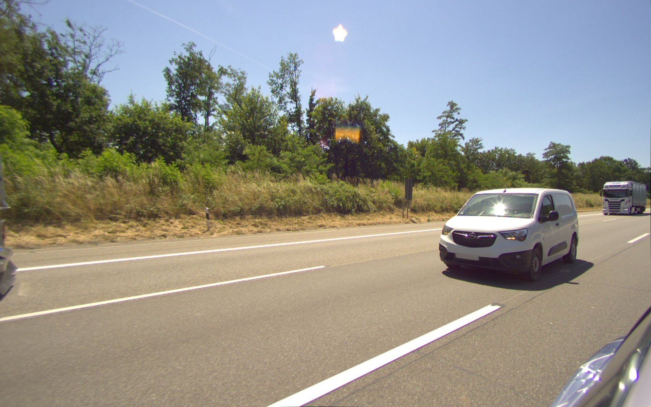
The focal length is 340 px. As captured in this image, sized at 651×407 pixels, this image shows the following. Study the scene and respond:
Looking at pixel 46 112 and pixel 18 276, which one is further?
pixel 46 112

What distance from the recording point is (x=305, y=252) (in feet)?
31.1

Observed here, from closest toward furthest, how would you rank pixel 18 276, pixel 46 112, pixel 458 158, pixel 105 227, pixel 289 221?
pixel 18 276, pixel 105 227, pixel 289 221, pixel 46 112, pixel 458 158

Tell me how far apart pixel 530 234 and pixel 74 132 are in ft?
93.5

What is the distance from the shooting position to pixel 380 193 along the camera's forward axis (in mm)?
24904

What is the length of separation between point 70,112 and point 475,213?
2557cm

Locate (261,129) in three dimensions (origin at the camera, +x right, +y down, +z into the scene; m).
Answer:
(-4.98, -5.66, 28.22)

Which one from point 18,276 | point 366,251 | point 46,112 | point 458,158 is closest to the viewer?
point 18,276

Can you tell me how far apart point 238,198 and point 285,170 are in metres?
11.1

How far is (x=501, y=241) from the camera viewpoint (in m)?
6.37

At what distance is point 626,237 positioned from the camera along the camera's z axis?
532 inches

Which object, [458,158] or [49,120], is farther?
[458,158]

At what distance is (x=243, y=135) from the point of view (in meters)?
29.7

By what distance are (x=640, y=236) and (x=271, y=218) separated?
1641 centimetres

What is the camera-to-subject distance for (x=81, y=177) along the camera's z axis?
1374 centimetres

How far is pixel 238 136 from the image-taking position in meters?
31.8

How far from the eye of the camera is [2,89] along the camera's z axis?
250 inches

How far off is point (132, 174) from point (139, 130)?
10.2m

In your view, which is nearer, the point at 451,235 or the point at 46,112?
the point at 451,235

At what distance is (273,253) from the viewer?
30.6 ft

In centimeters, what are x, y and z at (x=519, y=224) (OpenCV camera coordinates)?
(374, 46, 635)

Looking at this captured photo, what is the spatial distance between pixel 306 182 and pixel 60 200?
12.4 m

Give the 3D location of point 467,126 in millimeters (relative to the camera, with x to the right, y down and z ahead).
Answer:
(23681, -11443, 54440)
